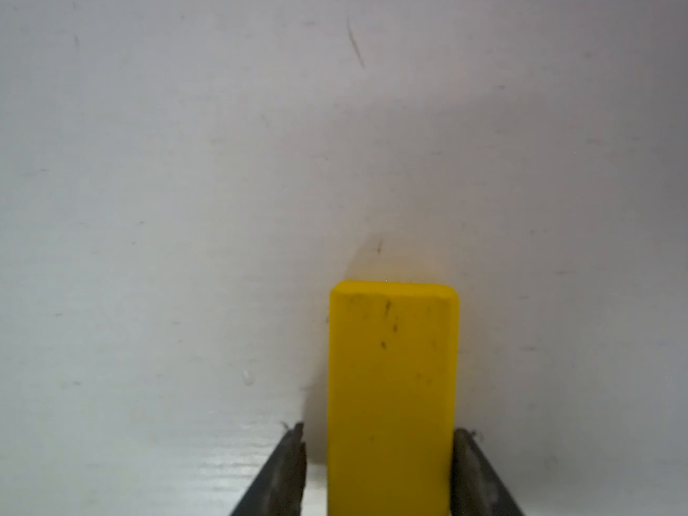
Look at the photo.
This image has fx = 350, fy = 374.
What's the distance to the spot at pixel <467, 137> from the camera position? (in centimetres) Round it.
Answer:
About 9 centimeters
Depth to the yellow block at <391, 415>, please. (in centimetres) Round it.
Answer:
About 8 centimeters
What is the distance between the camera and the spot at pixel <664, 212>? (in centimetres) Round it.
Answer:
About 8 centimeters
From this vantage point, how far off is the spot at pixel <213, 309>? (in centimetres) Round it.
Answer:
About 10 centimeters
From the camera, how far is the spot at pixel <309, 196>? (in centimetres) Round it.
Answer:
About 9 centimeters
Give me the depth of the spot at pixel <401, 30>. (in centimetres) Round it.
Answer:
About 9 centimeters
